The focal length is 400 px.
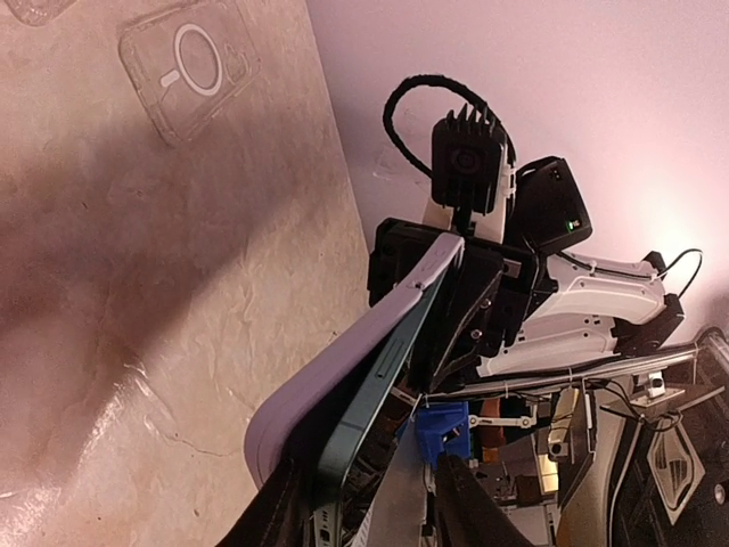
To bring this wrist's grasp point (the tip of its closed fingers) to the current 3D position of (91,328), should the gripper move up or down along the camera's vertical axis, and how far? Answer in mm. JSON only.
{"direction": "up", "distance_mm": 28}

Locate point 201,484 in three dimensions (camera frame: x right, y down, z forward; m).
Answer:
(-0.089, 0.113, 0.184)

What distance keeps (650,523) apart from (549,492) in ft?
4.942

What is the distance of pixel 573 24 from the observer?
50.1 centimetres

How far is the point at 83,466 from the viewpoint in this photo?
11.8 cm

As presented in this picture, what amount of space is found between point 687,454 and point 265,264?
4.224 meters

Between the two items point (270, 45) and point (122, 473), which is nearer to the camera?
point (122, 473)

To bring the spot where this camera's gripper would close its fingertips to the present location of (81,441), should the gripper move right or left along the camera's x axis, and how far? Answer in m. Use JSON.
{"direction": "left", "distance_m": 0.112}

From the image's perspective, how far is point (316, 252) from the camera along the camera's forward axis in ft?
1.367

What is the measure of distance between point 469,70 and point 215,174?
0.489 metres

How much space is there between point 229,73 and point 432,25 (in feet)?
1.369

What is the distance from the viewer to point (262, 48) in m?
0.336

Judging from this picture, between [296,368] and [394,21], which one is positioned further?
[394,21]

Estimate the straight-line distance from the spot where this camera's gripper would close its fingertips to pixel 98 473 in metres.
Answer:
0.117

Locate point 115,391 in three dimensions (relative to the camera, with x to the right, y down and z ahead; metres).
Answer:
(-0.107, 0.050, 0.145)

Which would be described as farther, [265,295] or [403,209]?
[403,209]

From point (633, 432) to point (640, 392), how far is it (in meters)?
4.205

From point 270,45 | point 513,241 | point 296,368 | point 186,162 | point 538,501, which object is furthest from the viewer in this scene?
point 538,501

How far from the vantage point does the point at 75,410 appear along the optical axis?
0.399 ft

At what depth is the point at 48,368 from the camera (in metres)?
0.113

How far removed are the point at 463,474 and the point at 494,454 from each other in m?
4.248

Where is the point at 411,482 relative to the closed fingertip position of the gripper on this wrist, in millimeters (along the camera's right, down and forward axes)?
(91, 369, 642)

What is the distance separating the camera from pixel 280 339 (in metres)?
0.312

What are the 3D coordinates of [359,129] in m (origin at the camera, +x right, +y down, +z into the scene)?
(-0.011, -0.240, 0.638)

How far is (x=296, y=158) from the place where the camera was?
0.399 m

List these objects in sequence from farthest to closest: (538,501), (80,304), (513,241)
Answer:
1. (538,501)
2. (513,241)
3. (80,304)

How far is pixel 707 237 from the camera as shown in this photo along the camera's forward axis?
23.86 inches
